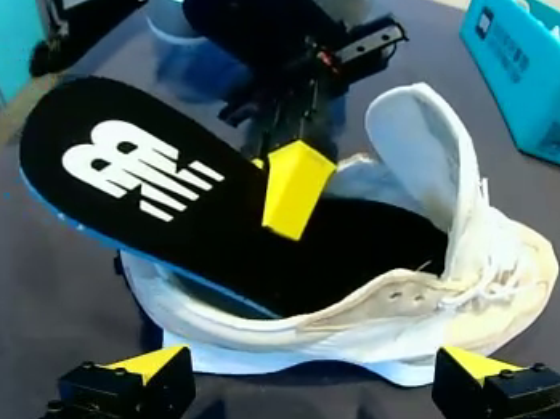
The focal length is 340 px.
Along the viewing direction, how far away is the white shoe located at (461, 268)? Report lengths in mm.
approx. 123 mm
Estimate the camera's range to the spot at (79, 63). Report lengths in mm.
approx. 434 mm
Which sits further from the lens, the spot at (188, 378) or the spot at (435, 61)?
the spot at (435, 61)
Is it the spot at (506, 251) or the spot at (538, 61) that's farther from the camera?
the spot at (538, 61)
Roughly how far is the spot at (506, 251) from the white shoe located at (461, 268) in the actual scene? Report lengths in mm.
approx. 53 mm
